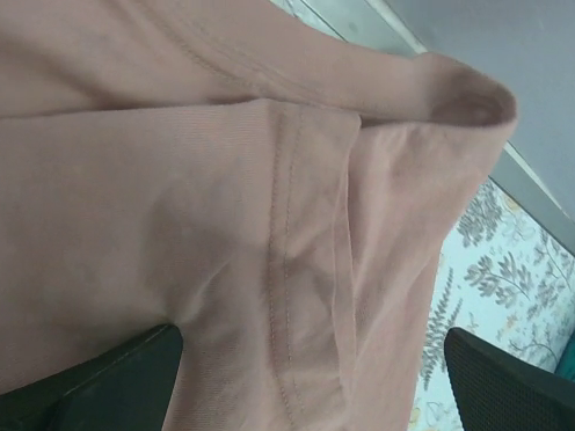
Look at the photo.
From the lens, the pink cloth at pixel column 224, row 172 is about 0.143 m away.
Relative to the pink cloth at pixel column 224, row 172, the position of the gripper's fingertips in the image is lower.
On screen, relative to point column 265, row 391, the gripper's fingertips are higher.
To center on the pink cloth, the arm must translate left.
